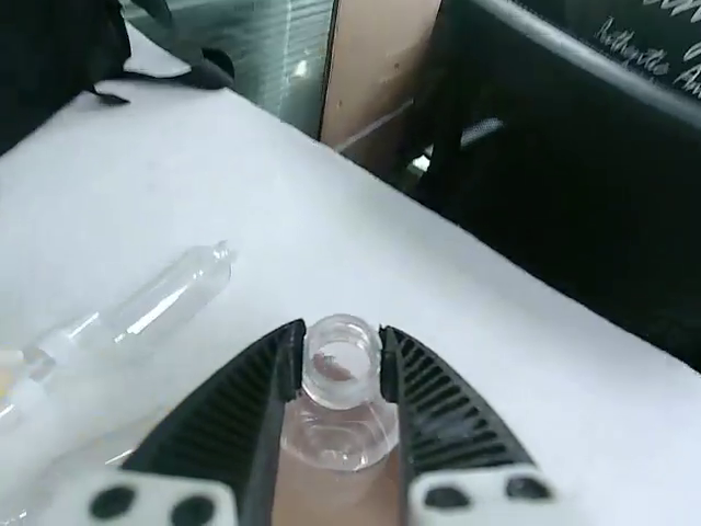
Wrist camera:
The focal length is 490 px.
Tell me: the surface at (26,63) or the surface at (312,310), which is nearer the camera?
It's the surface at (312,310).

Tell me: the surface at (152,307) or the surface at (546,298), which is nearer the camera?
It's the surface at (152,307).

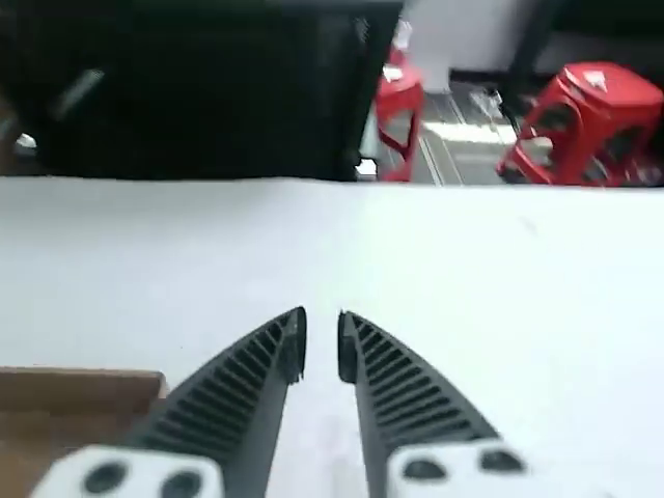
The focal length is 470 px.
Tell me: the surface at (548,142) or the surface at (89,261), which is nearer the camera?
It's the surface at (89,261).

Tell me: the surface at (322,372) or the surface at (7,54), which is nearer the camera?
It's the surface at (322,372).

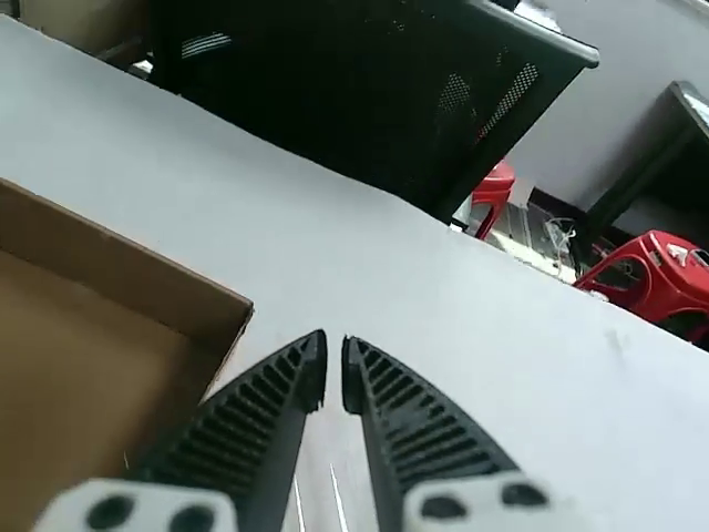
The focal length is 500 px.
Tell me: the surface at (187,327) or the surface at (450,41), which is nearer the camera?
It's the surface at (187,327).

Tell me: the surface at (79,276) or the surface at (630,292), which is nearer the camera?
It's the surface at (79,276).

